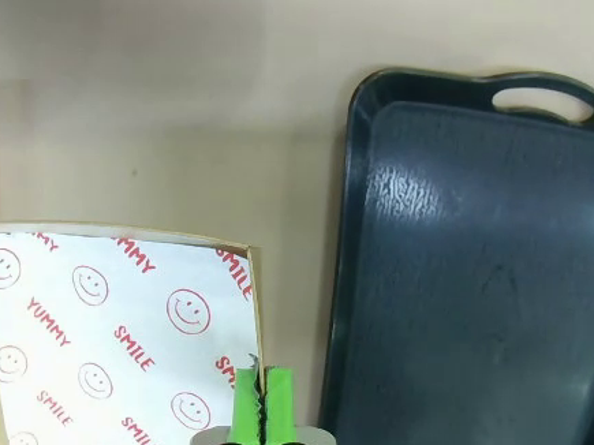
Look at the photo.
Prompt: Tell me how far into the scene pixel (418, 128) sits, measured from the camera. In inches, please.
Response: about 13.0 in

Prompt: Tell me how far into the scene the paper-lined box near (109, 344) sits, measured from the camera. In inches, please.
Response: about 6.0 in

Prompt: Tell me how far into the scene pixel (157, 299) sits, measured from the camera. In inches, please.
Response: about 5.9 in

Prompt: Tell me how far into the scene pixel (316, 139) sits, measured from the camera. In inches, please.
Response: about 13.1 in

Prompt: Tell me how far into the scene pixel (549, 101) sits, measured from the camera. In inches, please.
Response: about 12.8 in

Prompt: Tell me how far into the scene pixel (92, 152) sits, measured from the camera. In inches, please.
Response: about 13.1 in

